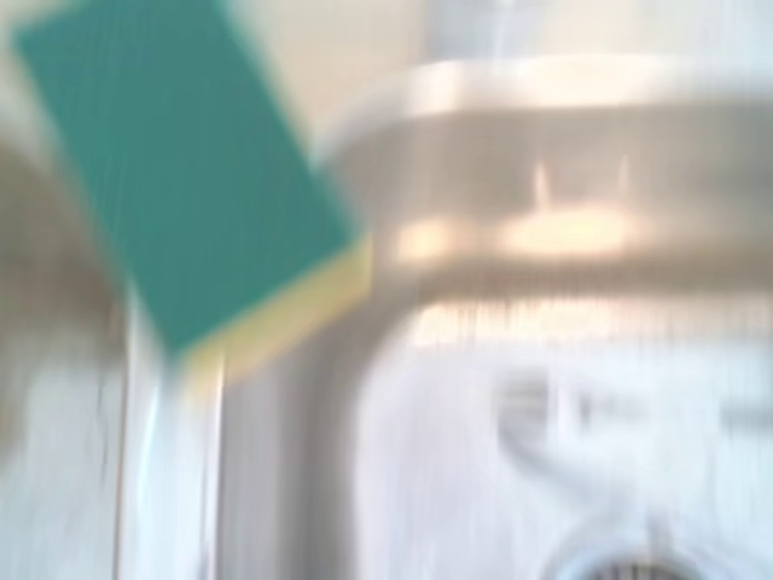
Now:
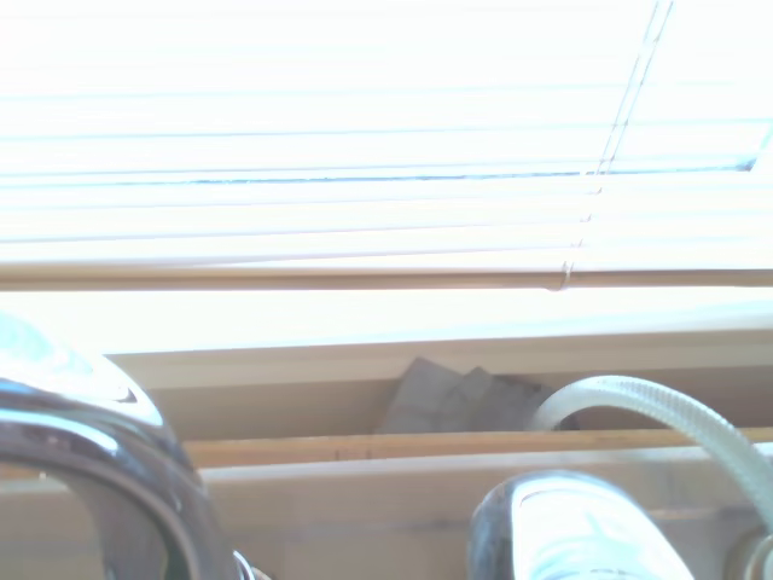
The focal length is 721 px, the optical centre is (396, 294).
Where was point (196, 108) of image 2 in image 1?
out of view
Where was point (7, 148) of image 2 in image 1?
out of view
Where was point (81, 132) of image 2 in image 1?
out of view
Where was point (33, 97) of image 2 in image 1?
out of view
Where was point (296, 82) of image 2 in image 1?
out of view
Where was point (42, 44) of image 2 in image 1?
out of view
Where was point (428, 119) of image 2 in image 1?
out of view
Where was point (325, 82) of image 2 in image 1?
out of view
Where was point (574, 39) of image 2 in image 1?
out of view
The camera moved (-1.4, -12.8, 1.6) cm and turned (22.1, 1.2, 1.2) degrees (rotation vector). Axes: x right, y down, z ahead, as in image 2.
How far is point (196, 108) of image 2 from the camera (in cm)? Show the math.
In image 1: out of view, so can't triangulate
Depth ≈ 53.1 cm
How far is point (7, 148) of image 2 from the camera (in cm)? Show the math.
In image 1: out of view, so can't triangulate
Depth ≈ 53.9 cm
